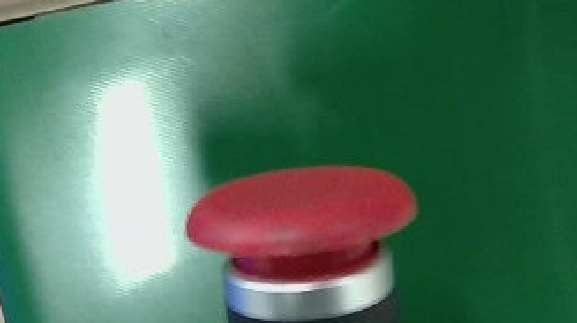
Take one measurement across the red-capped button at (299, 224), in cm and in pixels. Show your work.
Actual size: about 4.2 cm
Edge pixels: (187, 233), (413, 216)
Size in the image = sqrt((413 - 187)^2 + (233 - 216)^2) = 227 px
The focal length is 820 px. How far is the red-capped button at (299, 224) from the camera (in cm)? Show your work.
Depth = focal length * actual size / size in the image = 820 * 4.2 / 227 = 15.2 cm
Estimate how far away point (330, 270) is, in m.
0.140
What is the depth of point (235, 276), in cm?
14.4
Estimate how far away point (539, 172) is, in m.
0.220
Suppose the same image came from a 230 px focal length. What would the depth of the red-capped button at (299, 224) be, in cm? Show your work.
Depth = focal length * actual size / size in the image = 230 * 4.2 / 227 = 4.3 cm
